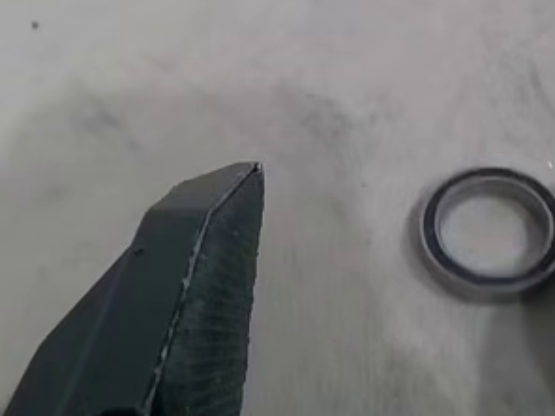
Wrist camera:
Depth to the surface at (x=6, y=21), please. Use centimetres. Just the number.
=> 14.3
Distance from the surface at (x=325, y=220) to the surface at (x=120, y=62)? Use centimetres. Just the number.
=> 5.1
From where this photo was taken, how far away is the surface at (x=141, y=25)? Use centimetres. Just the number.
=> 13.6
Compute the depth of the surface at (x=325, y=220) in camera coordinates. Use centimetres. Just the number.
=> 10.7
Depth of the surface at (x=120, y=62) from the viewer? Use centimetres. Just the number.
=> 13.2
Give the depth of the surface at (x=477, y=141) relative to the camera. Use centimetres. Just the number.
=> 10.8
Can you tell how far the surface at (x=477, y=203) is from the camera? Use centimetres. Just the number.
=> 10.3
